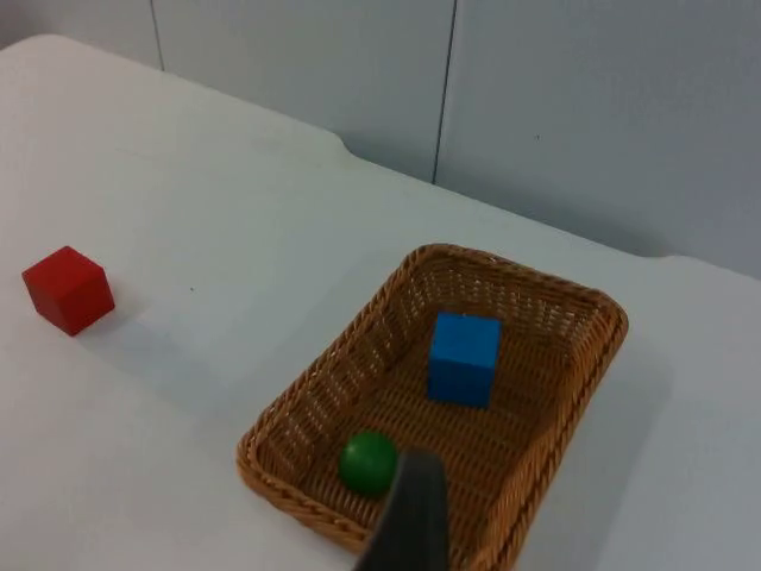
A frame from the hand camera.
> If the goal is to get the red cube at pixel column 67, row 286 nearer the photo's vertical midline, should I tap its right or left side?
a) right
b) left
b)
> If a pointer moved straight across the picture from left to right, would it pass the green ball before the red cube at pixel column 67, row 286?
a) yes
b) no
b)
